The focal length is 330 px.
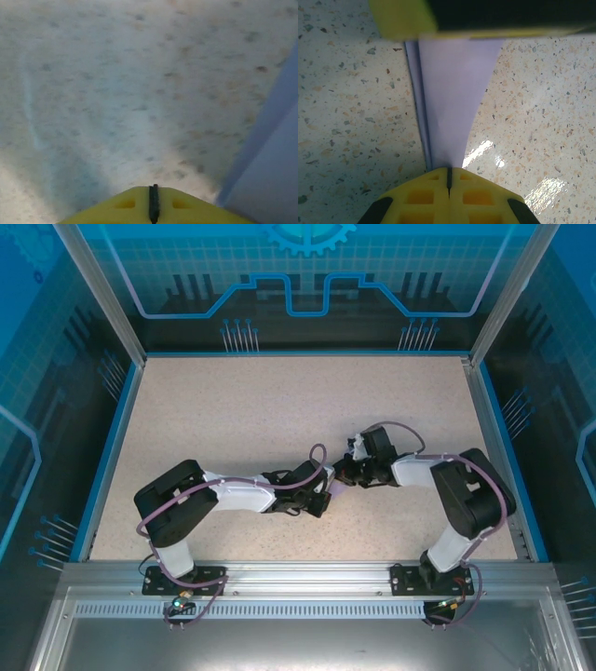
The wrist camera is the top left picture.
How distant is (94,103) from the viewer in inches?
5.68

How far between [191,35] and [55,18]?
0.084m

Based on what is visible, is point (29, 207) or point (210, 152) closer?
point (210, 152)

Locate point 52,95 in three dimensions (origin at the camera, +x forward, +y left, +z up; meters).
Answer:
(0.176, 0.052, 0.009)

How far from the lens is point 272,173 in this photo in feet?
0.283

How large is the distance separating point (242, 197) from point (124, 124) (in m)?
0.055

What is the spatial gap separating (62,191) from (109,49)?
0.109 meters

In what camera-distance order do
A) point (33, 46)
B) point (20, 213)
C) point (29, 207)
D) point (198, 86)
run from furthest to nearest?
point (20, 213), point (29, 207), point (33, 46), point (198, 86)

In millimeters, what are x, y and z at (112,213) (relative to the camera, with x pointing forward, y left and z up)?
(76, 8, -23)

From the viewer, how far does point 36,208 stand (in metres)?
0.245

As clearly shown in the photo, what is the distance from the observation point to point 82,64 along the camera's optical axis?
143 mm

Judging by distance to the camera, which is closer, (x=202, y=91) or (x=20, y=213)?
(x=202, y=91)

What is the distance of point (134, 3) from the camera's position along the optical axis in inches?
4.25

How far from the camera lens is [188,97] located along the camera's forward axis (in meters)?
0.101

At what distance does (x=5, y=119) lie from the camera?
249mm

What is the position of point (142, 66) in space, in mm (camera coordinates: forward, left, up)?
(114, 2, 16)

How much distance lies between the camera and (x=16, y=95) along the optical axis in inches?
8.63

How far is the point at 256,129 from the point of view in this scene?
86 mm

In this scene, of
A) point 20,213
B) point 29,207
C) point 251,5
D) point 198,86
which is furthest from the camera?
point 20,213

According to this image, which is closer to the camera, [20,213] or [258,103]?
[258,103]

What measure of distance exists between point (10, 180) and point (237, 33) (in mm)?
254

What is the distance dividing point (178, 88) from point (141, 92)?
1.9cm

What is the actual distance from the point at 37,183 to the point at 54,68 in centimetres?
9.8
